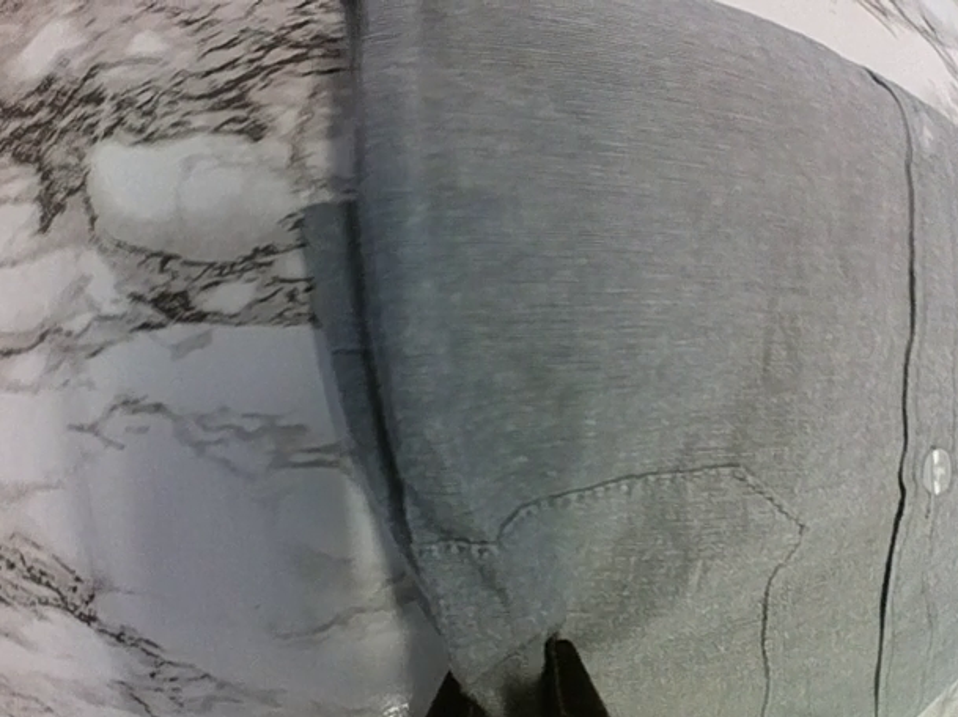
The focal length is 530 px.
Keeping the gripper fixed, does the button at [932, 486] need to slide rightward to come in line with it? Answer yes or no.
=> no
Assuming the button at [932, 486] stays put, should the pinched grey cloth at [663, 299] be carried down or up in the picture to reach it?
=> down
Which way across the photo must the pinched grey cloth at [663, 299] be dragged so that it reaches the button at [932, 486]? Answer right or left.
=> right
